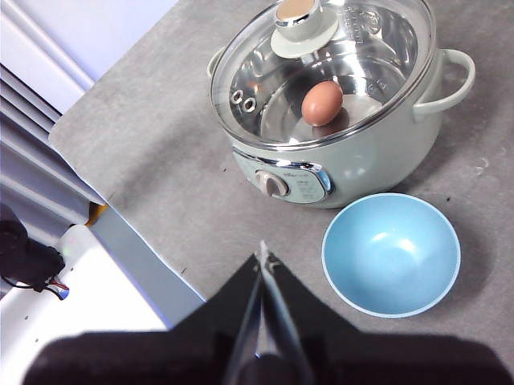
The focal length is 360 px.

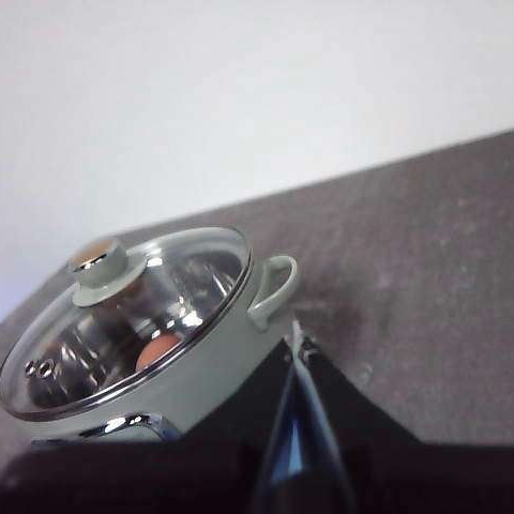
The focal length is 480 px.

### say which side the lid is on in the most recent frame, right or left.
Left.

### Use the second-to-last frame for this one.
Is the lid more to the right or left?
Right.

